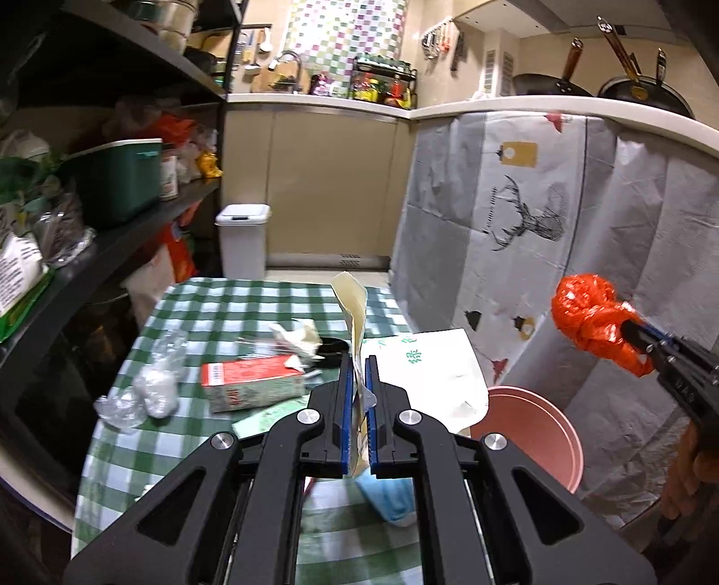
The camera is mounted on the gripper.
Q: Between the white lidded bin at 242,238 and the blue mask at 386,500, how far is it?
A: 94.4 cm
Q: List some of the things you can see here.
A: Checked tablecloth, pans, shelves, plastic bags, bins, gripper
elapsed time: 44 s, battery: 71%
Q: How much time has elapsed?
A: 44 s
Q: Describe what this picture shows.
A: A gripper holds a piece of pale, thin material above a cluttered table in a kitchen, while another gripper on the right holds something red and crinkled.
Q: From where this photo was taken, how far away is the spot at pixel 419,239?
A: 101.9 cm
